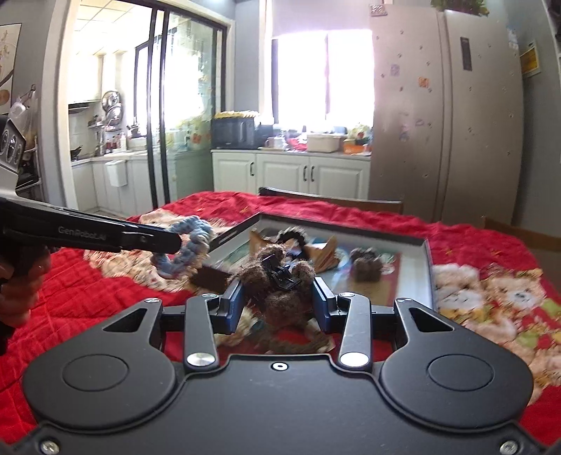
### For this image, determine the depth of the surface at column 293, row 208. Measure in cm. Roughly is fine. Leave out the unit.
65

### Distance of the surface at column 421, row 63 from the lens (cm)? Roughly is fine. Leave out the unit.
104

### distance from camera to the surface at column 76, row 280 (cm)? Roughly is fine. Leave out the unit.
33

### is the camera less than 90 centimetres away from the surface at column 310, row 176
no

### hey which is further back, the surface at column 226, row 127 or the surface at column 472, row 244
surface at column 226, row 127

